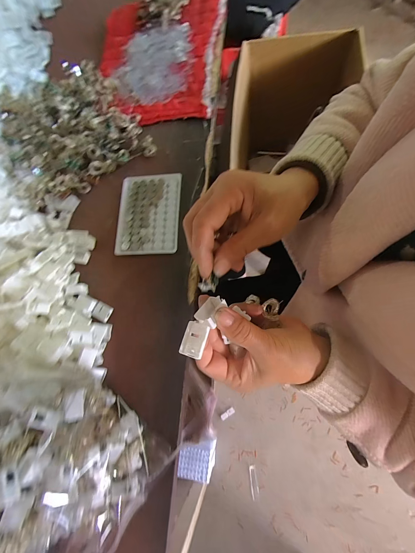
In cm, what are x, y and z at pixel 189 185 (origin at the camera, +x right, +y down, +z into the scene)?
(-2.8, -14.0, 38.7)

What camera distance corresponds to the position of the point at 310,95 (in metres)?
0.909

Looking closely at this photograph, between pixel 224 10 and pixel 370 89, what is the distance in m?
0.380

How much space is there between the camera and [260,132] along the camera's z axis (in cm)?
103.1

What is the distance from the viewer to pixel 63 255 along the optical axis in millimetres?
373

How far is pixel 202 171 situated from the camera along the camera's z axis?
391mm

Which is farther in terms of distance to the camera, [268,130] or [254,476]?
[268,130]

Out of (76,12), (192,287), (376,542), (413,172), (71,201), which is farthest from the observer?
(376,542)

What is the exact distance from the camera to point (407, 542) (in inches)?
30.66

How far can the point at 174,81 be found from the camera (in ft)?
1.451

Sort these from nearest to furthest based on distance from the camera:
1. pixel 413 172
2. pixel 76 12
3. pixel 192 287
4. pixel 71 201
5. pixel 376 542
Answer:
pixel 413 172 → pixel 192 287 → pixel 71 201 → pixel 76 12 → pixel 376 542

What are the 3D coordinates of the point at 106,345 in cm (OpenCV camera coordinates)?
(-13.6, 9.4, 34.0)

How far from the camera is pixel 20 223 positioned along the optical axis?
37.7 centimetres

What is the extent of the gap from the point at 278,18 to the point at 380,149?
34.12 inches

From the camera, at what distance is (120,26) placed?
1.594 feet

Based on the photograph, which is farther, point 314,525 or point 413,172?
point 314,525

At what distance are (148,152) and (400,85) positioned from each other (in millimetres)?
335

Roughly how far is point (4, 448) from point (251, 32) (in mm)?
1128

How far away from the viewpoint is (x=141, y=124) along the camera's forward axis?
1.410 feet

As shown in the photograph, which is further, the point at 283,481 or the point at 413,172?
the point at 283,481

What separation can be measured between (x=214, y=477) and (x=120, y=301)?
2.912 feet

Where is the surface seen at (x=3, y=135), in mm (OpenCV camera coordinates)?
(-335, -231, 414)

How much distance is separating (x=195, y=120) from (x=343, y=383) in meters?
0.427
